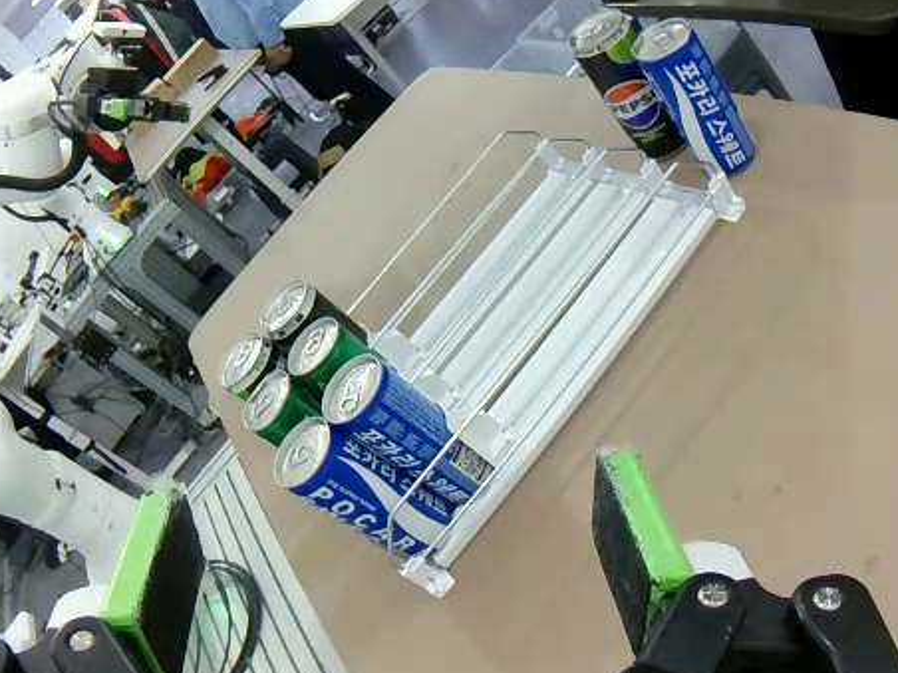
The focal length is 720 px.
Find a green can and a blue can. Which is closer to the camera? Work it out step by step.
Green can: pixel (328, 344), depth ≈ 51.4 cm
Blue can: pixel (322, 467), depth ≈ 43.7 cm
Comparison: 43.7 < 51.4
Closer: blue can
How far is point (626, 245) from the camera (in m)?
0.59
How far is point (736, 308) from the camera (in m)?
0.48
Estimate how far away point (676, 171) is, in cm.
60.8
